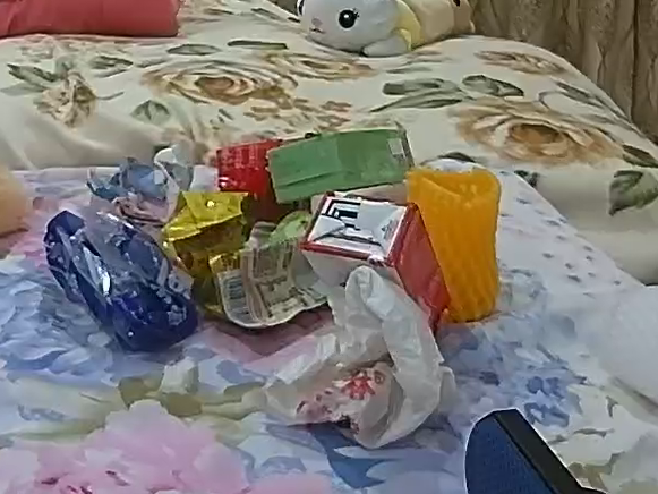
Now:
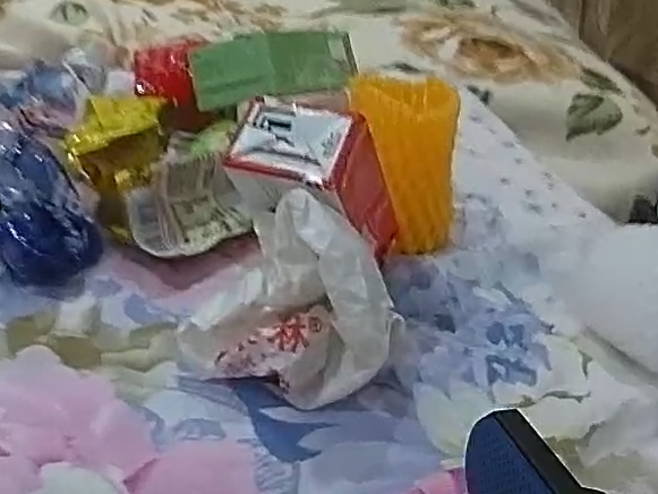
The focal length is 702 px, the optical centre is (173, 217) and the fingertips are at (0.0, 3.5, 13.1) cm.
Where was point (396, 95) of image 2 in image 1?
[447, 186]
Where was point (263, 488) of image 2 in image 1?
out of view
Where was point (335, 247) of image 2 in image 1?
[395, 313]
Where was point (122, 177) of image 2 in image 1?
[215, 260]
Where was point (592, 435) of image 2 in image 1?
[614, 463]
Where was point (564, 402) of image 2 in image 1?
[590, 437]
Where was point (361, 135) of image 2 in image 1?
[415, 221]
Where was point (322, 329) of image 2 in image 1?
[385, 380]
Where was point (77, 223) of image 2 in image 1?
[177, 300]
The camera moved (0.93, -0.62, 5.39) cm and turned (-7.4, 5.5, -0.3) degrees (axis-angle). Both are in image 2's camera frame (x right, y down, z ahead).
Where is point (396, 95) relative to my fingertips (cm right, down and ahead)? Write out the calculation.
Same point in image 1: (447, 186)
Lens distortion: too large to triangulate
Estimated depth ≈ 30.6 cm
Right of the camera ≈ 10.2 cm
Down from the camera ≈ -5.6 cm
Offset = (right, down, depth) - fingertips = (10.2, -5.6, 30.6) - (0.0, 3.5, 13.1) = (10.2, -9.1, 17.5) cm
Would closing now pinch that exact spot? no
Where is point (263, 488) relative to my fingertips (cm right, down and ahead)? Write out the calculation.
Same point in image 1: out of view, so can't triangulate
Estimated depth ≈ 20.2 cm
Right of the camera ≈ 2.8 cm
Down from the camera ≈ 8.3 cm
Offset = (right, down, depth) - fingertips = (2.8, 8.3, 20.2) - (0.0, 3.5, 13.1) = (2.8, 4.8, 7.1) cm
Would closing now pinch that exact spot? no
